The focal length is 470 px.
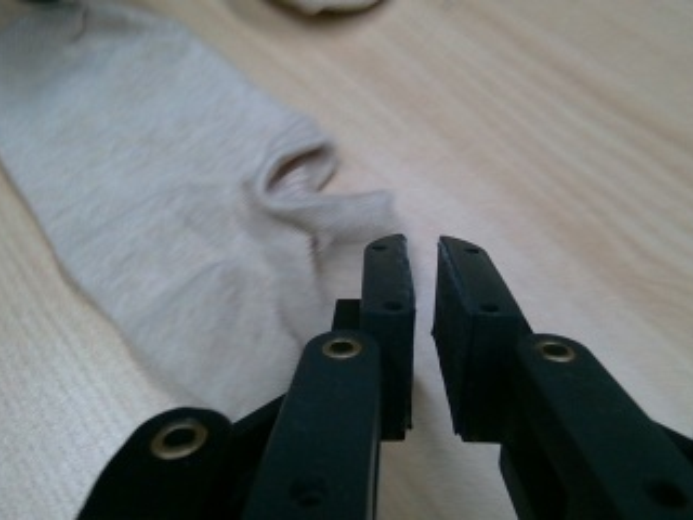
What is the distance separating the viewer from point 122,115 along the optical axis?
160mm

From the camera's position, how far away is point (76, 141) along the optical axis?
0.15 metres

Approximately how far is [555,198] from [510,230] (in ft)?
0.07

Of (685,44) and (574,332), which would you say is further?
(685,44)

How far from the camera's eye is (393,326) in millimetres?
74

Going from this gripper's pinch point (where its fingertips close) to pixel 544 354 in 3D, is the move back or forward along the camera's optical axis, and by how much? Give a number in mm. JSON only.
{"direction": "back", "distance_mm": 44}

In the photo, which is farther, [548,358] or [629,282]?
[629,282]

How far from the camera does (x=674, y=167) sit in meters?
0.15

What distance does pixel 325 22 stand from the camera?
7.46 inches

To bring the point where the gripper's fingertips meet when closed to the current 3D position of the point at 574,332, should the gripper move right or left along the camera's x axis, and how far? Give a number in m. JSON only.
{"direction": "right", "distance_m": 0.045}

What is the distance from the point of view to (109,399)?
0.12 meters

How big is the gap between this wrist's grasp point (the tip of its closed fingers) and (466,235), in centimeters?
3.7

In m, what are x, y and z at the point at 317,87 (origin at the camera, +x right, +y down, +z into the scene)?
(-0.010, -0.062, 0.171)

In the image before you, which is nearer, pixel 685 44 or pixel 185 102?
pixel 185 102

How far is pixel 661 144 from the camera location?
15.9cm

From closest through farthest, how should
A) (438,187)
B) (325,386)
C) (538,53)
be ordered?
(325,386)
(438,187)
(538,53)

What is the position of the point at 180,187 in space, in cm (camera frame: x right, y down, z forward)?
(-5.0, -2.2, 14.7)

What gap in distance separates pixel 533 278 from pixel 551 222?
2.2cm

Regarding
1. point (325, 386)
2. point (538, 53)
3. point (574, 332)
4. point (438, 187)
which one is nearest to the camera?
point (325, 386)

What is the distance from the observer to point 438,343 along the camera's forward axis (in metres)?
0.09

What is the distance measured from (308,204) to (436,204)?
39 millimetres

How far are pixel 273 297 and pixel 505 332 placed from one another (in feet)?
0.23

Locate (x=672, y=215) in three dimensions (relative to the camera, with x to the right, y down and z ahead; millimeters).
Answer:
(105, -14, 144)

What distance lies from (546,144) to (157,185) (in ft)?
0.42

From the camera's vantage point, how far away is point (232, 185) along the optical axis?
0.485 feet

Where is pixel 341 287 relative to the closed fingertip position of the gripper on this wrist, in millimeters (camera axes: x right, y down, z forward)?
(-19, 1, 19)

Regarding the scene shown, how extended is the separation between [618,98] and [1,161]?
0.692ft
